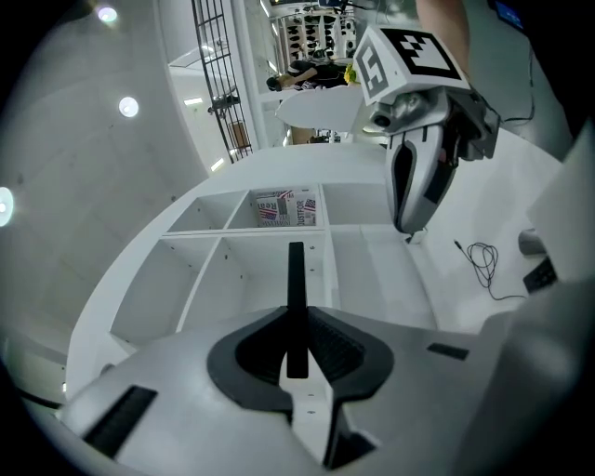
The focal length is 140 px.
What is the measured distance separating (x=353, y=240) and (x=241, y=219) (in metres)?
0.548

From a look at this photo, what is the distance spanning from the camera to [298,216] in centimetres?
65.1

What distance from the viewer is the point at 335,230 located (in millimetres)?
764

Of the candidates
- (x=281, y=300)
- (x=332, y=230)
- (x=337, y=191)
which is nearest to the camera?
(x=281, y=300)

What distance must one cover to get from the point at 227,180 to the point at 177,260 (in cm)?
106.3

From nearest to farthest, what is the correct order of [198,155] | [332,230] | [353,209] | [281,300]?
1. [281,300]
2. [353,209]
3. [332,230]
4. [198,155]

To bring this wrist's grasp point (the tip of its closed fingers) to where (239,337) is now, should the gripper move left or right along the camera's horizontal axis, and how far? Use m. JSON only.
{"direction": "left", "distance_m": 0.035}

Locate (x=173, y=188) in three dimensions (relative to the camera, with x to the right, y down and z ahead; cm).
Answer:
(-363.1, -146.5, 321.6)

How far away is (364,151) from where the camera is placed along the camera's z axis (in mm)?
1634

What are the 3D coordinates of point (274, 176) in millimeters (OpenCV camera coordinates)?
(-194, -543, 1165)

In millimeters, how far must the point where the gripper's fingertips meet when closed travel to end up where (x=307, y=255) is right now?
337

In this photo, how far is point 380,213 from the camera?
2.200ft

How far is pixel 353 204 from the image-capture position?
2.106ft

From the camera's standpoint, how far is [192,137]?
3.061m

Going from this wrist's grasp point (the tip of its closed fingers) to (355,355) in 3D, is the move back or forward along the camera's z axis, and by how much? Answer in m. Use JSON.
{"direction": "back", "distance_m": 0.062}

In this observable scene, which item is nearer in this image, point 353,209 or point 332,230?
point 353,209

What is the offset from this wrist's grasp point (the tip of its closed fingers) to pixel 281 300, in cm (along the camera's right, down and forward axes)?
(-6.6, 18.0, 38.1)

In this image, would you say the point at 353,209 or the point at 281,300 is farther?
the point at 353,209

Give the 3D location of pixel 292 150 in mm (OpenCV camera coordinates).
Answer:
(-63, -1261, 1821)

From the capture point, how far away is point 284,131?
15.658 feet

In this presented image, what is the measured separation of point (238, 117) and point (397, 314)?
521.8cm

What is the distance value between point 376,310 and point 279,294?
14.93 inches

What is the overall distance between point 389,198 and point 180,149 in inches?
202.22

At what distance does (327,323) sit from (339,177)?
113.2cm

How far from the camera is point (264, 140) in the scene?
344.1cm

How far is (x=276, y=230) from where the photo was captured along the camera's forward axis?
40.0cm

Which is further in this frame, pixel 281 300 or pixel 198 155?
pixel 198 155
